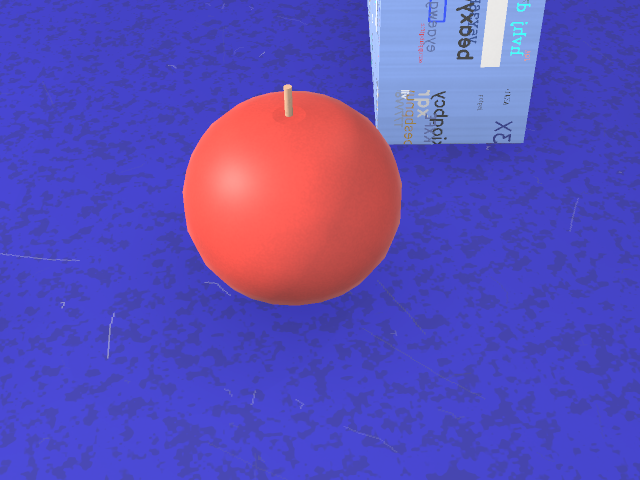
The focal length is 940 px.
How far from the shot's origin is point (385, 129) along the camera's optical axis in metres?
0.385

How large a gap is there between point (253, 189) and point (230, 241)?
18 millimetres

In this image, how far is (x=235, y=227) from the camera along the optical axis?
282 mm

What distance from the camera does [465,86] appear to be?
37.1 centimetres

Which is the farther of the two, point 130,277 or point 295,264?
point 130,277

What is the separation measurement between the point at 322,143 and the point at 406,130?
0.357 ft

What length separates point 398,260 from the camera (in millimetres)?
338

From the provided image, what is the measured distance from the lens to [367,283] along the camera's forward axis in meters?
0.330

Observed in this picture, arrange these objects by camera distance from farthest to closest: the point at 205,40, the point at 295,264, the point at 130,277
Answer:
1. the point at 205,40
2. the point at 130,277
3. the point at 295,264

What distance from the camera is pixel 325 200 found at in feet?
0.914

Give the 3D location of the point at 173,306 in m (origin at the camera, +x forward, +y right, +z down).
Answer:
(0.323, -0.051, 0.023)

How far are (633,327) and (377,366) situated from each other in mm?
88

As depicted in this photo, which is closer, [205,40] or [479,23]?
[479,23]

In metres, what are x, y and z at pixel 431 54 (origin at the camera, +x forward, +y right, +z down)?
(0.361, 0.043, -0.072)

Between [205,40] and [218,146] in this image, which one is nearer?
[218,146]

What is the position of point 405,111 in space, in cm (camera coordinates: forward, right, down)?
(37.9, 3.5, -5.2)

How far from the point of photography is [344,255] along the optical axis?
287 mm

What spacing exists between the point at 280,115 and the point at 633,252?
142mm

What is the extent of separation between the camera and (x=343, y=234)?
283 mm

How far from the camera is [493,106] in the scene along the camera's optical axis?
14.84 inches

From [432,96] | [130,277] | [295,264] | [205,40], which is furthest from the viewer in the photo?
[205,40]

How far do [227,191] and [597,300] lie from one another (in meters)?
0.134
